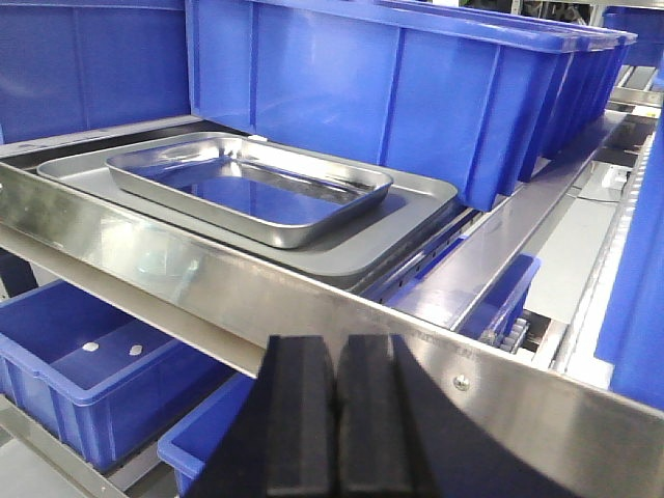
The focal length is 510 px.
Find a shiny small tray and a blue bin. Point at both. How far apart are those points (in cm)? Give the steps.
Shiny small tray: pixel (222, 173), depth ≈ 56.4 cm
Blue bin: pixel (105, 399), depth ≈ 79.0 cm
Offset in the image plane ≈ 39.2 cm
Depth offset = 79.0 − 56.4 = 22.6 cm
Distance = √(offset in the image plane² + depth offset²) = √(39.2² + 22.6²) = 45.2 cm
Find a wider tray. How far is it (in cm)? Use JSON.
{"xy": [418, 206], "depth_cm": 49.0}
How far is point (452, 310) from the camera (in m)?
0.298
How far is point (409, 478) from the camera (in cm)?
7.4
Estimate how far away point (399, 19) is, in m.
0.479
